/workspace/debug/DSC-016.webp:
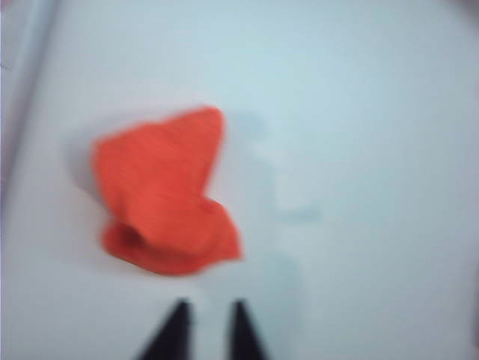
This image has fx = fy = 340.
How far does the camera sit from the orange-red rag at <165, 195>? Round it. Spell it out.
eleven inches
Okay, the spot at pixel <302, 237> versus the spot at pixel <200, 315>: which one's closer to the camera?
the spot at pixel <200, 315>
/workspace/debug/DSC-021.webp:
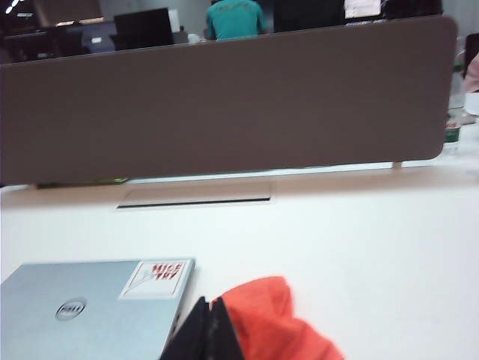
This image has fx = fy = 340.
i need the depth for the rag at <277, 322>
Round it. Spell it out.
fifteen inches
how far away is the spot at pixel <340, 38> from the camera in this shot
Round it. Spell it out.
twenty-nine inches
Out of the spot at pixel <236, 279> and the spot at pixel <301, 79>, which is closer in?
the spot at pixel <236, 279>
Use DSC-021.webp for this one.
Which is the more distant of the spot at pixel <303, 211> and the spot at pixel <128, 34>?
the spot at pixel <128, 34>
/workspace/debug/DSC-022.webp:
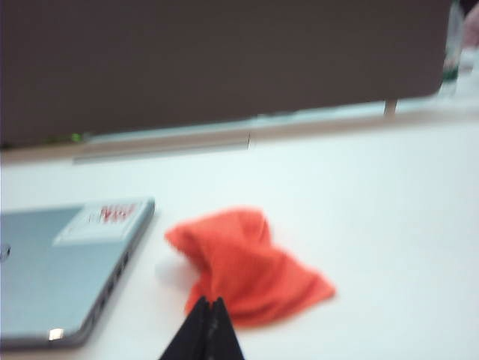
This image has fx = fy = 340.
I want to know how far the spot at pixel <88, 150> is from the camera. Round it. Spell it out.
thirty inches
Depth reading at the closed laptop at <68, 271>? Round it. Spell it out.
fourteen inches
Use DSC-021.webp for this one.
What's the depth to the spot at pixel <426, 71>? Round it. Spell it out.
twenty-nine inches
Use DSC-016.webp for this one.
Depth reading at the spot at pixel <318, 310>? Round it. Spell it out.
sixteen inches
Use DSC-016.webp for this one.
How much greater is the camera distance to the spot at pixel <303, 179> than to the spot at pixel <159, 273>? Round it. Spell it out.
three inches
